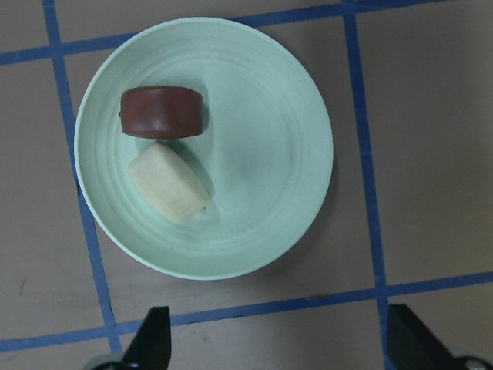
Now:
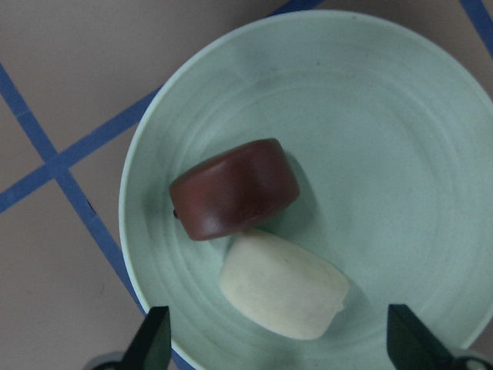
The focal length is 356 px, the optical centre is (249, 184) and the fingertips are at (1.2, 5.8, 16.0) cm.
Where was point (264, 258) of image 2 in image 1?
[160, 158]
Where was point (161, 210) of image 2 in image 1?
[112, 108]
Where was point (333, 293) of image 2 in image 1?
[192, 196]
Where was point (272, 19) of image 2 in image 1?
[226, 21]
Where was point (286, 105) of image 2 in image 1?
[219, 78]
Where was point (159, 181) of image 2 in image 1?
[118, 89]
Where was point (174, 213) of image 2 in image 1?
[119, 113]
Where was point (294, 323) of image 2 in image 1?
[161, 202]
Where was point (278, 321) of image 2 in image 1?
[152, 196]
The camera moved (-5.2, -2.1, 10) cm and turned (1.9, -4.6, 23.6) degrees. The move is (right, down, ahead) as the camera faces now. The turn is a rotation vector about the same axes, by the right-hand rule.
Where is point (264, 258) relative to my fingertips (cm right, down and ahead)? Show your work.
In image 1: (160, 158)
Lens distortion: small
Without the rotation = (160, 158) rotated by (-1.9, 4.6, -23.6) degrees = (189, 201)
Parallax in x = 189 - 264 = -75 px
Pixels from centre = 189 - 249 = -60 px
Depth = (focal length * move right - pixels from centre * move ahead) / parallax = (356 * (-5.2) - (-60) * 10) / (-75) = (-1851.2 - (-600)) / (-75) = -1251.2 / (-75) = 16.7 cm
Right of the camera = (x - centre x) * depth / focal length = (264 - 249) * 16.7 / 356 = 0.7 cm
Down from the camera = (y - centre y) * depth / focal length = (258 - 184) * 16.7 / 356 = 3.5 cm
From the fingertips = (right, down, depth) - fingertips = (0.7, 3.5, 16.7) - (1.2, 5.8, 16.0) = (-0.5, -2.3, 0.7) cm
Between the fingers? no
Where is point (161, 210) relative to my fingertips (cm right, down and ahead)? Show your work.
In image 1: (112, 108)
Lens distortion: small
Without the rotation = (112, 108) rotated by (-1.9, 4.6, -23.6) degrees = (128, 175)
Parallax in y = 175 - 210 = -35 px
Pixels from centre = 175 - 184 = -9 px
Depth = (focal length * move down - pixels from centre * move ahead) / parallax = (356 * (-2.1) - (-9) * 10) / (-35) = (-747.6 - (-90)) / (-35) = -657.6 / (-35) = 18.8 cm
Right of the camera = (x - centre x) * depth / focal length = (161 - 249) * 18.8 / 356 = -4.6 cm
Down from the camera = (y - centre y) * depth / focal length = (210 - 184) * 18.8 / 356 = 1.4 cm
From the fingertips = (right, down, depth) - fingertips = (-4.6, 1.4, 18.8) - (1.2, 5.8, 16.0) = (-5.8, -4.4, 2.8) cm
Between the fingers? no
